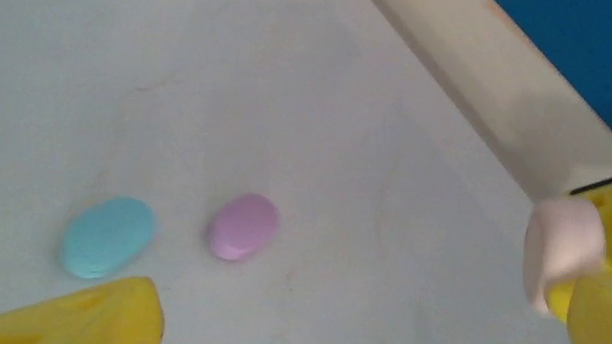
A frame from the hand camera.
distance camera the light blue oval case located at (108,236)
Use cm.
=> 31.1cm
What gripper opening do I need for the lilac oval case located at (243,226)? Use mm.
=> 43mm
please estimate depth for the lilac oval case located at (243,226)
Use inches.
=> 14.6in
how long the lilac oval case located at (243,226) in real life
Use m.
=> 0.062m
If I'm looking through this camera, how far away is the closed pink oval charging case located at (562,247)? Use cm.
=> 21.4cm
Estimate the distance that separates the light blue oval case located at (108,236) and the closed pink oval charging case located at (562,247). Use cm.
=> 27.1cm
